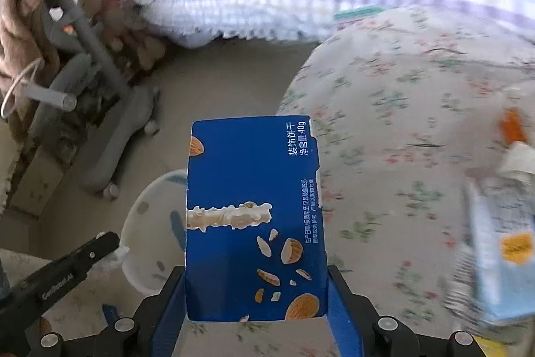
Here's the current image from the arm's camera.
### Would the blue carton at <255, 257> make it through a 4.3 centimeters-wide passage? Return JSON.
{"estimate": false}

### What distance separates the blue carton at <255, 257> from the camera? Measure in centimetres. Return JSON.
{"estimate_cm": 10.8}

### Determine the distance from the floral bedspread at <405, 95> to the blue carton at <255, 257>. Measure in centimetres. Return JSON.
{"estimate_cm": 26.2}

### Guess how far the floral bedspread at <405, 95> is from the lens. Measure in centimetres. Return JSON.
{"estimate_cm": 25.4}

